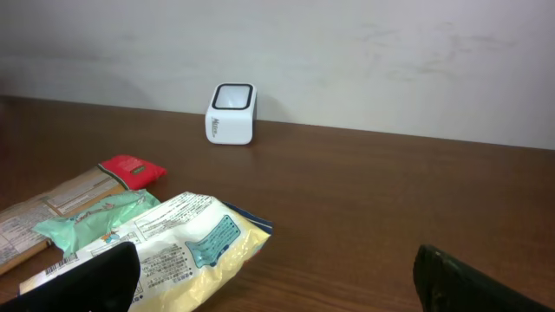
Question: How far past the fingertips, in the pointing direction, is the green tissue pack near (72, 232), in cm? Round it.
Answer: 15 centimeters

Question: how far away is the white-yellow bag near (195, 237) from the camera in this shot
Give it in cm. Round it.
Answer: 30 centimeters

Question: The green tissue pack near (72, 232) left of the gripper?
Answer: yes

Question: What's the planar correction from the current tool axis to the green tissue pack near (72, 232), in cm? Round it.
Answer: 21 centimeters left, then 12 centimeters down

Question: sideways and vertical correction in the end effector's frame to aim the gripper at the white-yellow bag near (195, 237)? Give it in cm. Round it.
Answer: 8 centimeters left, then 13 centimeters down

